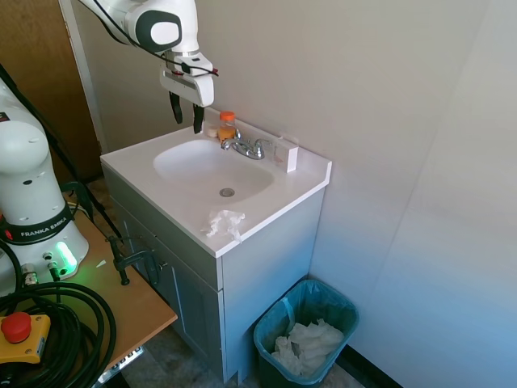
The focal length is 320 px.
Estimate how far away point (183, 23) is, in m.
0.735
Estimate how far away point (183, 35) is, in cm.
75.1
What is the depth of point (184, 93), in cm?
84.8
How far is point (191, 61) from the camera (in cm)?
77.7
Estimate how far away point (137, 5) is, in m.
0.685
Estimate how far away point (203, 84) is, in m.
0.788
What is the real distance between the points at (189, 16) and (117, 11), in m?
0.157
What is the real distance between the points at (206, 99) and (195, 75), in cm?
6.1
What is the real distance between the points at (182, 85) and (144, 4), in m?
0.203
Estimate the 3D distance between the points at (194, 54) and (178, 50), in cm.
4.1
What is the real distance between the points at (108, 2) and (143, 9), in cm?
10.1
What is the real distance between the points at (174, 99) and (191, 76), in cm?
14.6
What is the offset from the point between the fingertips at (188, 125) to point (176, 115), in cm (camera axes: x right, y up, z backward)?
-3.6, 2.9, -0.2
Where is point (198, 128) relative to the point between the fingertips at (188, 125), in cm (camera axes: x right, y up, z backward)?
3.5, -1.6, 3.2
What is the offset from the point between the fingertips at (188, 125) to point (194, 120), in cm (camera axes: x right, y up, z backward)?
2.8, 0.4, 5.4
